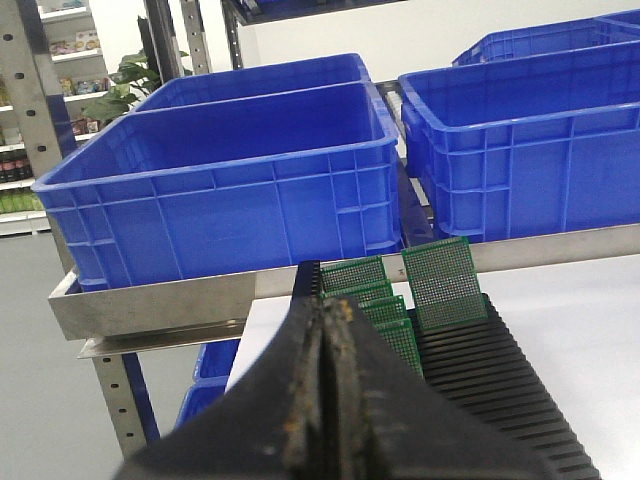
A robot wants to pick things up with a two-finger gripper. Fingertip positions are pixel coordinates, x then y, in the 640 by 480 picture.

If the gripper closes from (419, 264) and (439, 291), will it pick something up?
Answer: Yes

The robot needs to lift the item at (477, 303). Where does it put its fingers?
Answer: [[396, 283], [481, 264]]

